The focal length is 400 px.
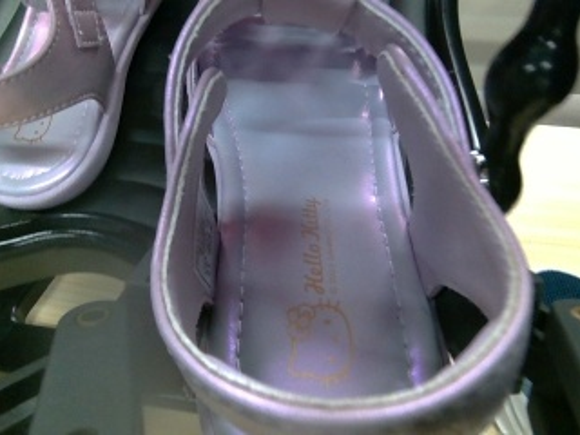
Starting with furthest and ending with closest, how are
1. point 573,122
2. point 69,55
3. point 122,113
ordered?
1. point 573,122
2. point 122,113
3. point 69,55

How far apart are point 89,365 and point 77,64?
10.4 cm

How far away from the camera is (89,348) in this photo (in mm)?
59

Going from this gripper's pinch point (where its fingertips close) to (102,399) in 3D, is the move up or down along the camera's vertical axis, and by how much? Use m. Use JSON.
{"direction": "down", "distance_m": 0.018}

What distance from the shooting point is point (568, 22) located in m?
0.078

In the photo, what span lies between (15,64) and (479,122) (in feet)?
0.617

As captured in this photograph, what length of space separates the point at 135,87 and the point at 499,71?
143 mm

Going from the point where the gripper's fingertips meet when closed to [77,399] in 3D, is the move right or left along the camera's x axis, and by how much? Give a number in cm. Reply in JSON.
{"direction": "left", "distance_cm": 3.3}

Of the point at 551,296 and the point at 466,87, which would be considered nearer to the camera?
the point at 466,87

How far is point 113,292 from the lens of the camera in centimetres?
25.1

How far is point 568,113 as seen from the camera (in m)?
1.375

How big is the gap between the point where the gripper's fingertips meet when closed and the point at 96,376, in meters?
0.069

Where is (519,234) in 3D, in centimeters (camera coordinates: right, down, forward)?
(16.9, 1.3, 29.5)

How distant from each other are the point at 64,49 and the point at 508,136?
0.124m

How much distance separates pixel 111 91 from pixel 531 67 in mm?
141

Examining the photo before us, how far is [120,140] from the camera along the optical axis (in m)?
0.158

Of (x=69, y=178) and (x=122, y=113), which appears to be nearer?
(x=69, y=178)

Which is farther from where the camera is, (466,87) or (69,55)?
(466,87)

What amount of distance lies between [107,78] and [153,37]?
0.049m

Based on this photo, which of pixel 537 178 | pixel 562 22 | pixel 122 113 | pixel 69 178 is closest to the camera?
pixel 562 22

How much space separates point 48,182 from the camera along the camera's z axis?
0.140 metres

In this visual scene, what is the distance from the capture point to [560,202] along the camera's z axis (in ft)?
1.050

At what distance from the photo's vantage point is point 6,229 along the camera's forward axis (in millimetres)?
139

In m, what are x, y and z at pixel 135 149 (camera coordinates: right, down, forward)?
(-0.062, -0.027, 0.157)

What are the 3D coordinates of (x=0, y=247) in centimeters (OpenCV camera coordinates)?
(-10.4, 1.1, 13.7)

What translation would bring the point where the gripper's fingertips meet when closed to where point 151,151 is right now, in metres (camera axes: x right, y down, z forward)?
(-0.061, -0.033, 0.044)

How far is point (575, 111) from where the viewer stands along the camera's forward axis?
54.50 inches
